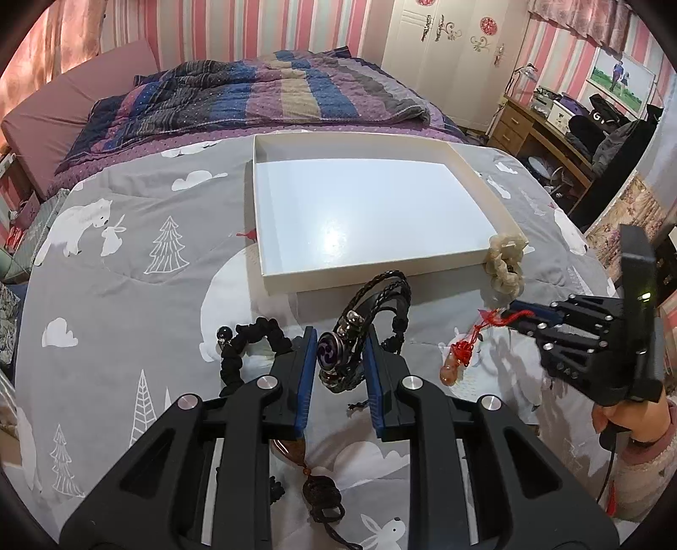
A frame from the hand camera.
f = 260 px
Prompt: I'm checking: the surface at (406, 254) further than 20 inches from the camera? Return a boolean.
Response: False

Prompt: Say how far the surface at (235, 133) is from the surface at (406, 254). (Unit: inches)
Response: 37.0 inches.

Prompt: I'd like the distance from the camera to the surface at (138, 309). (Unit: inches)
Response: 7.5 inches.

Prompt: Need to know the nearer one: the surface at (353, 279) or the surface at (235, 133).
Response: The surface at (353, 279).

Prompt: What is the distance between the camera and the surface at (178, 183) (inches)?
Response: 11.4 inches.

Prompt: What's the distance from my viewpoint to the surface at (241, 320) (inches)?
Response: 8.1 inches.

